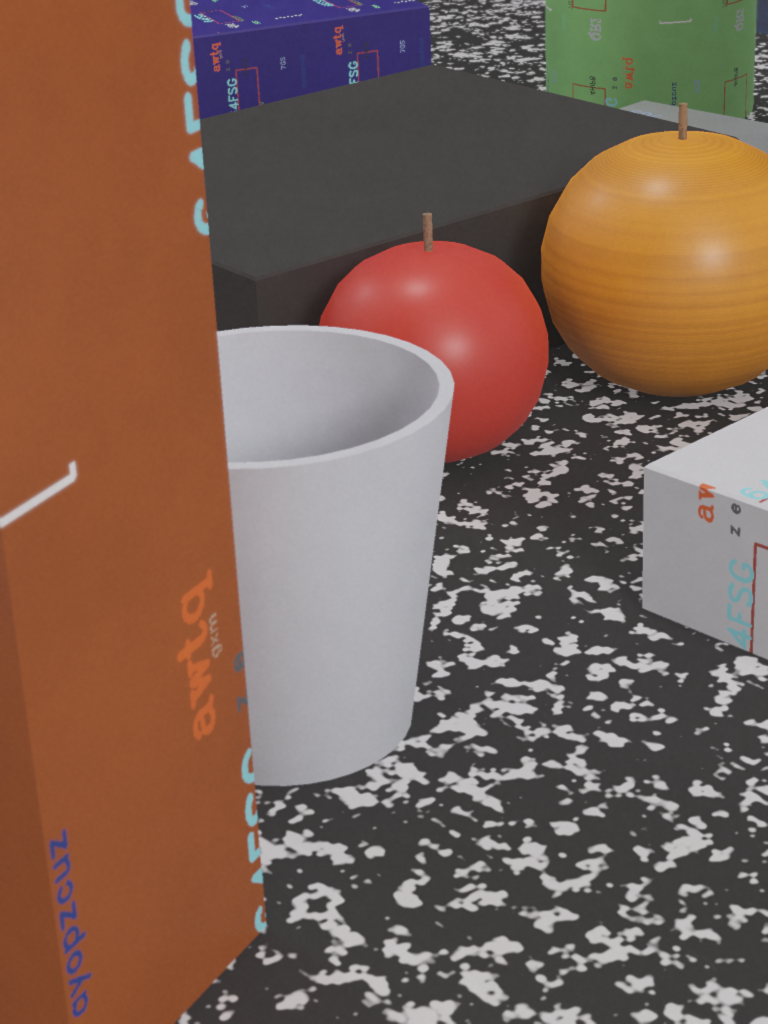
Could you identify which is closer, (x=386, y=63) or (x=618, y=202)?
(x=618, y=202)

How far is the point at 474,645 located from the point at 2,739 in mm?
188

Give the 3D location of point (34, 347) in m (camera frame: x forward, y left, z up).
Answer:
(0.293, 0.050, 0.024)

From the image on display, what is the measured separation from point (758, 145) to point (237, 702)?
459 mm

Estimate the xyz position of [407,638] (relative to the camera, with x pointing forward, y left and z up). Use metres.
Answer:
(0.429, -0.005, -0.027)

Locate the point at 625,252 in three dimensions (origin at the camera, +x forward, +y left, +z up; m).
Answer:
(0.572, -0.067, 0.072)

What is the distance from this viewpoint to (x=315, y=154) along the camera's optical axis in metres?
0.676

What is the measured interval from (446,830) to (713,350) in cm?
21.3

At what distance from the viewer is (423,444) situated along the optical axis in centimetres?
40.5

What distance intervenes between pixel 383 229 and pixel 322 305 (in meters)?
0.034

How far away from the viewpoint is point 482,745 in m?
0.442

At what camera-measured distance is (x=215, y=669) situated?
0.354 meters

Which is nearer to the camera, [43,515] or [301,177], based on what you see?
[43,515]

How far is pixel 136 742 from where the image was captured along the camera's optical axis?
13.21 inches

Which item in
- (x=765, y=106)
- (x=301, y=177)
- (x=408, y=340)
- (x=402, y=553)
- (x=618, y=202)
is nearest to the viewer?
(x=402, y=553)

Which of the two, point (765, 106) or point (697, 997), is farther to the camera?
point (765, 106)

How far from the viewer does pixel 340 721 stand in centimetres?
42.5

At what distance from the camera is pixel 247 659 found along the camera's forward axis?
0.413m

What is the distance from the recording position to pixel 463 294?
1.775ft

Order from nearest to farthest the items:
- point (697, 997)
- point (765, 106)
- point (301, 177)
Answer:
point (697, 997), point (301, 177), point (765, 106)

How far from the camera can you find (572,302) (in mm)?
588

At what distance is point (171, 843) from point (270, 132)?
39.9 cm

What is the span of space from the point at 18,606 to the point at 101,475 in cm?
2.6
